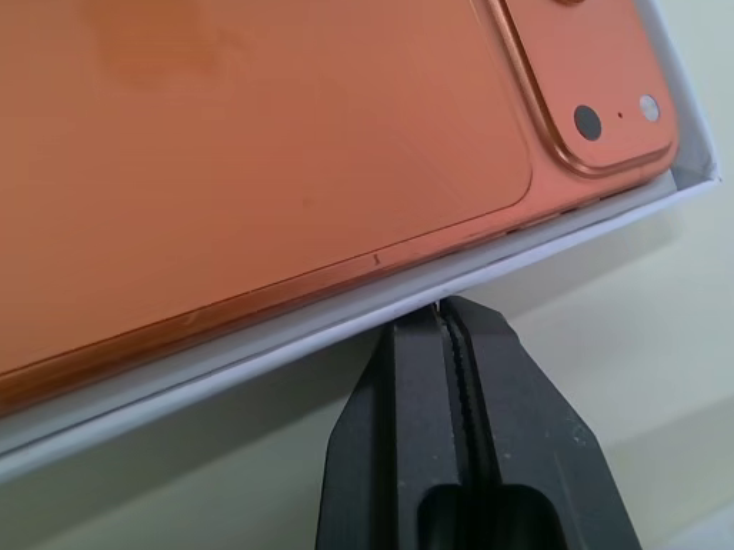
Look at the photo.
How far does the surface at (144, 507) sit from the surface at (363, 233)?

Roughly 5.5cm.

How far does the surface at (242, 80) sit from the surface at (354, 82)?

Roughly 1.7cm.

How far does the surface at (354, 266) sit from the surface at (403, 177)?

Roughly 1.6cm.

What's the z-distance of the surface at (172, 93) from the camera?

Roughly 7.6cm.

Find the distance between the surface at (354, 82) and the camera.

Roughly 8.4cm.

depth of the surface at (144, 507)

Roughly 8.8cm.

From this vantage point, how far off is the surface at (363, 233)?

Roughly 8.0cm.

